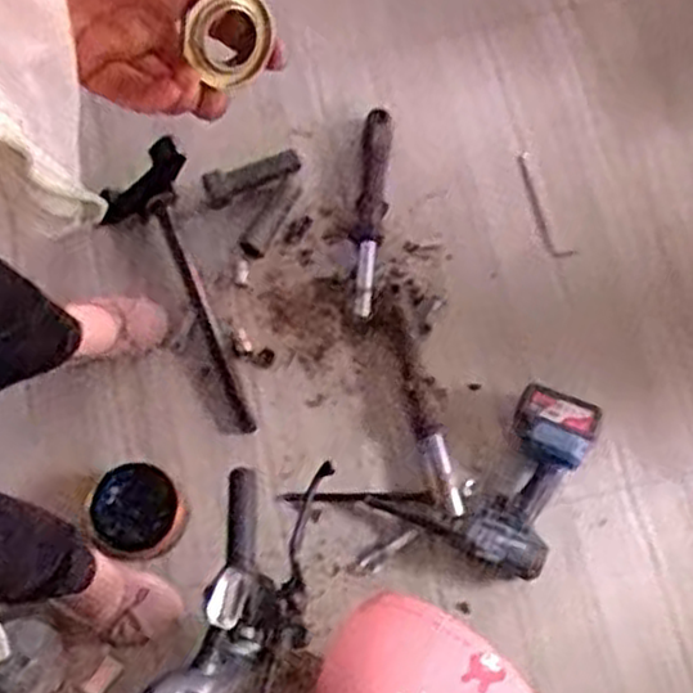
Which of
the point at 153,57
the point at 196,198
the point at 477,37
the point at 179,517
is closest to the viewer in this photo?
the point at 153,57

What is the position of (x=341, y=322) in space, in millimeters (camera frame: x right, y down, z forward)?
(-7, -34, 1340)

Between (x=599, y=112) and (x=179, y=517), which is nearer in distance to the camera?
(x=179, y=517)

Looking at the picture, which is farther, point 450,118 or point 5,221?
point 450,118

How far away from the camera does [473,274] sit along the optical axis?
136.6cm

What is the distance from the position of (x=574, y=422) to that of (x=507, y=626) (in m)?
0.283

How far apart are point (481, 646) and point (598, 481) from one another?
337mm

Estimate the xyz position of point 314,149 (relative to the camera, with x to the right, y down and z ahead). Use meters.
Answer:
(-0.048, -0.296, 1.443)

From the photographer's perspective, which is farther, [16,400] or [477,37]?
[477,37]

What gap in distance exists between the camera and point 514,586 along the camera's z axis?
1.213 meters

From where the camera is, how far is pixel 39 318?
1.165 m

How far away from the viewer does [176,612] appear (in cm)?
119.7

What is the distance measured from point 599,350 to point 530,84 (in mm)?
442

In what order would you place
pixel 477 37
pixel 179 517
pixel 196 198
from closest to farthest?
pixel 179 517, pixel 196 198, pixel 477 37

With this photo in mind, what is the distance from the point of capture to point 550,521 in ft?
3.982

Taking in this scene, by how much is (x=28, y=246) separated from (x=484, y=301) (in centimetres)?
64.8

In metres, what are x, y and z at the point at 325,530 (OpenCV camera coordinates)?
(-0.028, 0.247, 1.242)

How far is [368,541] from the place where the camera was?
1228mm

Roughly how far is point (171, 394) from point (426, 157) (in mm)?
512

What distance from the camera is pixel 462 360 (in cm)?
131.9

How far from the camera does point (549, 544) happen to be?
1.219 meters

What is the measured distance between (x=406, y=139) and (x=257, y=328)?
1.193ft

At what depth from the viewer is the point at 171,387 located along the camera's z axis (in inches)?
52.12
